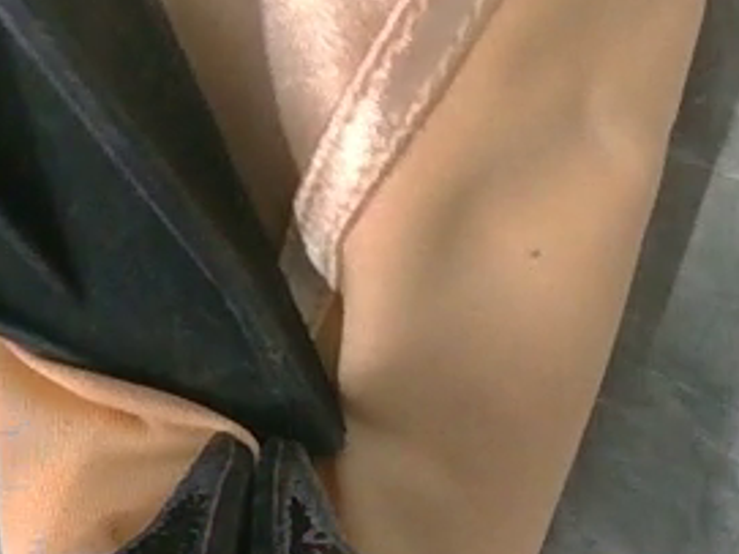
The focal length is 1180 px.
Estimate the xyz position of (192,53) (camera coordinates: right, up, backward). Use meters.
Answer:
(-0.019, 0.024, -0.127)

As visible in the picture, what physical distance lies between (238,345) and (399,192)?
0.081 ft

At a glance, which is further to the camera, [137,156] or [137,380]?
[137,380]

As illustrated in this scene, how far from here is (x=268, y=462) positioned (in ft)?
0.42

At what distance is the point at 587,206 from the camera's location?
0.13 meters

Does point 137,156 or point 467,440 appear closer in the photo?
point 137,156

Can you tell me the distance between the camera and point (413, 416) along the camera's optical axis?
0.14 m

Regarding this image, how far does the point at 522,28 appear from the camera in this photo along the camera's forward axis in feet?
0.39

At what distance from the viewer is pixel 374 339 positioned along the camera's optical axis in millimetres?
133

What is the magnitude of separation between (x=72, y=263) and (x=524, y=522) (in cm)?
6.3

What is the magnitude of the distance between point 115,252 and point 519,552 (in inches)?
2.46

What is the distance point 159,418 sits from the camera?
0.14 metres

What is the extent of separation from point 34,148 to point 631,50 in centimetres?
6.3

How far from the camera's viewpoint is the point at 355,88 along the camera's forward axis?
12.1 cm

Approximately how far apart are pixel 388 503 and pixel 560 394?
0.078ft

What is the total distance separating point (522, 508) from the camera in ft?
0.48

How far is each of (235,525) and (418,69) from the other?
48 millimetres

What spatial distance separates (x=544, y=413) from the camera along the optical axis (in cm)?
14.0

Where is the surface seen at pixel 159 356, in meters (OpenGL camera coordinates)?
(-0.024, -0.009, -0.134)

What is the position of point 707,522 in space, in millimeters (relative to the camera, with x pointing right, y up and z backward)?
(40, -30, -142)
